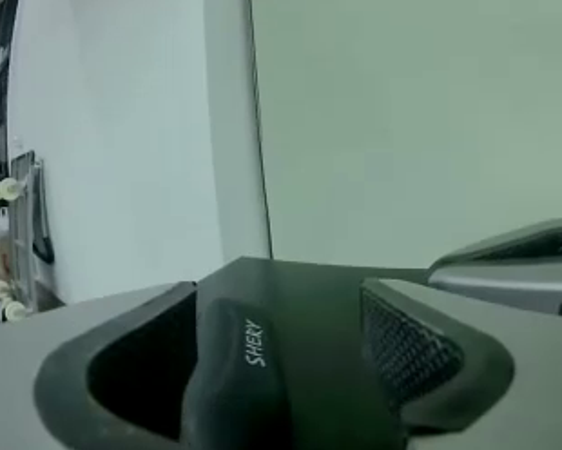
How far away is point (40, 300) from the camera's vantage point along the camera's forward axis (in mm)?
1697

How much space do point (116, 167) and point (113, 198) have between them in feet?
0.439

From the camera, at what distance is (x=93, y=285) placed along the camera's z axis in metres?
1.298

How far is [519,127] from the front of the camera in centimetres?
53.3

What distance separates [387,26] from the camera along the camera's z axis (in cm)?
58.8

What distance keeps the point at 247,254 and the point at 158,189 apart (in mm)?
353

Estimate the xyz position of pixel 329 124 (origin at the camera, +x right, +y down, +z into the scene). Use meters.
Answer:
(0.141, -0.285, 0.741)

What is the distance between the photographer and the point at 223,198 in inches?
29.29

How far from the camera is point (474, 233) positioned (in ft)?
2.159

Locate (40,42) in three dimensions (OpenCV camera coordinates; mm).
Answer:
(-1587, -1063, 1152)

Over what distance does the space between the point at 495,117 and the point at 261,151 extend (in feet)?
2.250

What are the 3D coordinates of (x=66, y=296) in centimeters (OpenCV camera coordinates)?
(-138.9, 54.6, 158.0)

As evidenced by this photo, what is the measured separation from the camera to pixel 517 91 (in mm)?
506

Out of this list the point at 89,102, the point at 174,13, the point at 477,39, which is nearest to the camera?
the point at 477,39

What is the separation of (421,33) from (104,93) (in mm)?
1152

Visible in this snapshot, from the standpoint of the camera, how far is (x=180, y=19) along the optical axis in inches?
24.73

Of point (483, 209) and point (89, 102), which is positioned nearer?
point (483, 209)

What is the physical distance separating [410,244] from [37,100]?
2140 mm

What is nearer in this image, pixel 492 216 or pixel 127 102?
pixel 492 216

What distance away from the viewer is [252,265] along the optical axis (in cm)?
50.5

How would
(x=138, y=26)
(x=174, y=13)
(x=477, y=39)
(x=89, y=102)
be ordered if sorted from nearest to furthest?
(x=477, y=39)
(x=174, y=13)
(x=138, y=26)
(x=89, y=102)

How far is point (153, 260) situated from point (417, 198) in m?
0.883

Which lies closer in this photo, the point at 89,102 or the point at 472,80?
the point at 472,80
